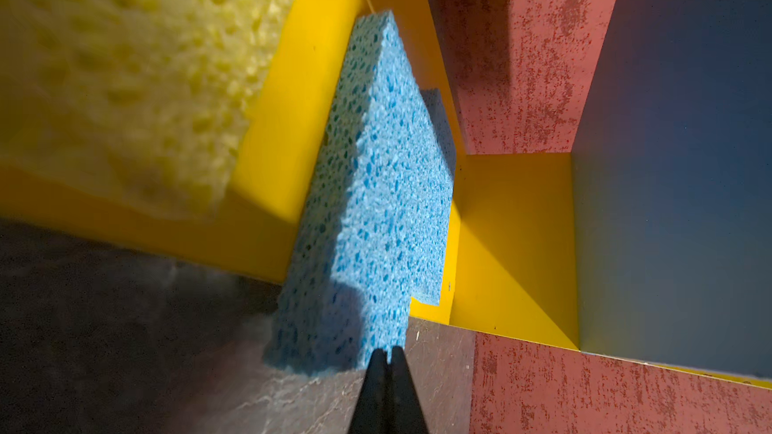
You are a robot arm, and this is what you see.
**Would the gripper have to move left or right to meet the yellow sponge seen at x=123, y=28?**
left

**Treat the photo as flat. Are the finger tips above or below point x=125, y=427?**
above

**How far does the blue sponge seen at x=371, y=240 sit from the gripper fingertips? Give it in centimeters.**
3.7

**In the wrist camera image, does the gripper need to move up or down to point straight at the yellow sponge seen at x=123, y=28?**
up

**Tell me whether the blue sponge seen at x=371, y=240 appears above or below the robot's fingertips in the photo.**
above

